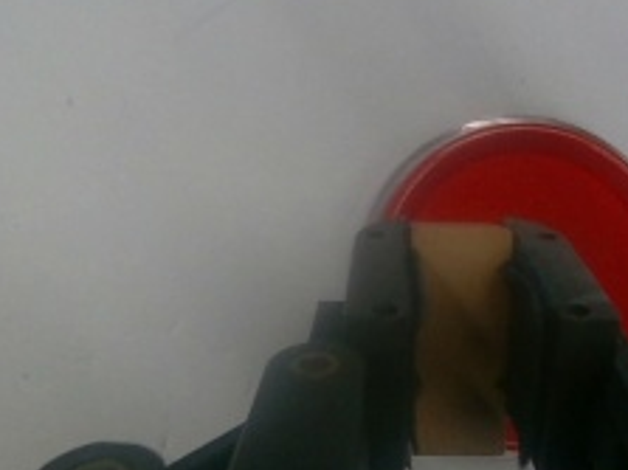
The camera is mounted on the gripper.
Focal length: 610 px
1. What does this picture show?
A dark gripper holds a tan block over a round red object on a pale grey surface.
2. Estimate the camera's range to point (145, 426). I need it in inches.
I'd estimate 5.7 in.
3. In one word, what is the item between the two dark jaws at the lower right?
Block
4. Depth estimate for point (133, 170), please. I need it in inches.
5.9 in from the camera.
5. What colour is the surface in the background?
The surface is pale grey.
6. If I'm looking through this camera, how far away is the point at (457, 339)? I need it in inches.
Approximately 3.8 in.
